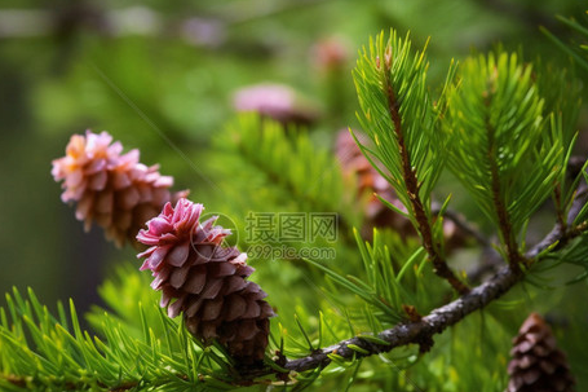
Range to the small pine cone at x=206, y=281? 18.9 centimetres
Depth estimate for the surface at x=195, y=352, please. 19.5 centimetres
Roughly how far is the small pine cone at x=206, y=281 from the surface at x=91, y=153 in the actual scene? 5.3 centimetres
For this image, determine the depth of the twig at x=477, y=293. 20.1 centimetres
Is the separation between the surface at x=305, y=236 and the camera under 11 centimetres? nope
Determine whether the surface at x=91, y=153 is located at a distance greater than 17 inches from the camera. nope
